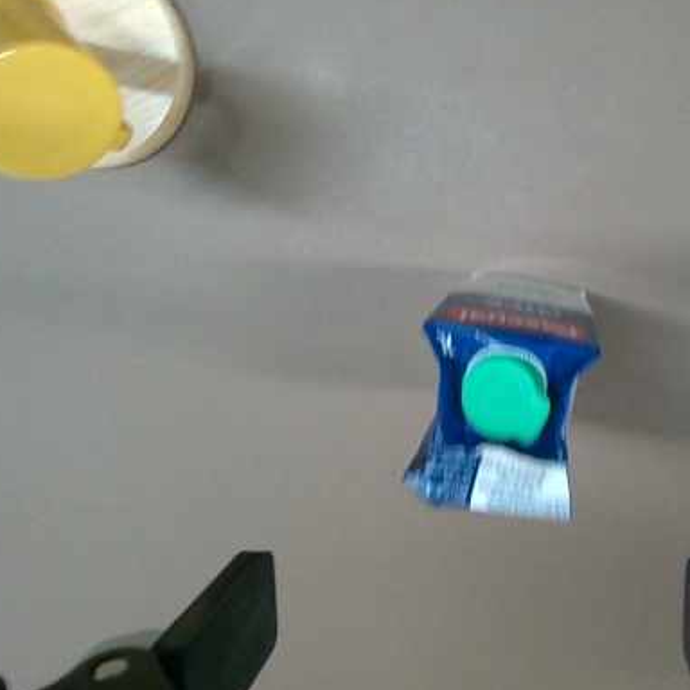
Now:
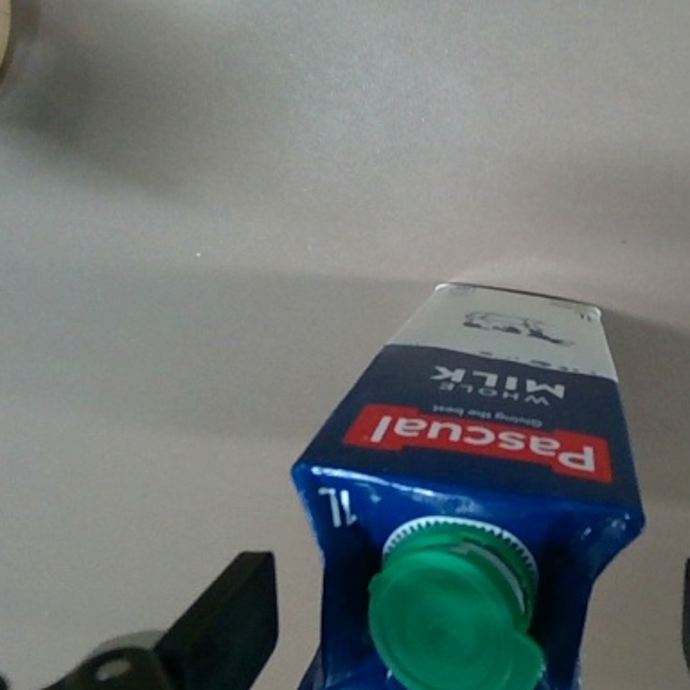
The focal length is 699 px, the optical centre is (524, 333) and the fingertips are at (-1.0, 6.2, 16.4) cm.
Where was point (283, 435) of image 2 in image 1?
[357, 380]
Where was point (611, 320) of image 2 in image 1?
[592, 299]
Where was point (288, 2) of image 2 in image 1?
[379, 82]
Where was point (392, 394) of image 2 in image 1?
[465, 304]
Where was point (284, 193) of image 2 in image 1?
[369, 209]
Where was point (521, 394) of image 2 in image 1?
[534, 312]
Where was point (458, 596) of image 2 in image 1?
[508, 380]
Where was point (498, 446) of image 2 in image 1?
[525, 326]
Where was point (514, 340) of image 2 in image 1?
[529, 294]
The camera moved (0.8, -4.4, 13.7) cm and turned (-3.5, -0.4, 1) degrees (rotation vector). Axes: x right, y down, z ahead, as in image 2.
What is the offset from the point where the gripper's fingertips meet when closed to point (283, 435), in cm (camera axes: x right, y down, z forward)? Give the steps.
Same point in image 1: (357, 380)
Lens distortion: small
Without the rotation = (357, 380) rotated by (3.5, 0.4, -1) degrees = (363, 340)
Shift in y = 340 - 435 = -95 px
Pixels from centre = 340 - 333 = 7 px
Depth = (focal length · move down - pixels from centre · move ahead) / shift = (699 · (-4.4) - 7 · 13.7) / (-95) = (-3075.6 - 95.9) / (-95) = -3171.5 / (-95) = 33.4 cm
Right of the camera ≈ -11.7 cm
Down from the camera ≈ 5.0 cm
From the fingertips = (right, down, depth) - fingertips = (-11.7, 5.0, 33.4) - (-1.0, 6.2, 16.4) = (-10.7, -1.2, 17.0) cm
Is that point where the fingertips would close? no
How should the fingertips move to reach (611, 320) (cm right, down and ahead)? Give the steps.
Same point in image 1: (592, 299)
Lens distortion: small
Without the rotation = (592, 299) rotated by (3.5, 0.4, -1) degrees = (596, 255)
Shift in y = 255 - 320 = -65 px
Pixels from centre = 255 - 333 = -78 px
Depth = (focal length · move down - pixels from centre · move ahead) / shift = (699 · (-4.4) - (-78) · 13.7) / (-65) = (-3075.6 - (-1068.6)) / (-65) = -2007 / (-65) = 30.9 cm
Right of the camera = (x - centre x) · depth / focal length = (611 - 524) · 30.9 / 699 = 3.8 cm
Down from the camera = (y - centre y) · depth / focal length = (320 - 333) · 30.9 / 699 = -0.6 cm
From the fingertips = (right, down, depth) - fingertips = (3.8, -0.6, 30.9) - (-1.0, 6.2, 16.4) = (4.8, -6.8, 14.5) cm
Is that point where the fingertips would close? no
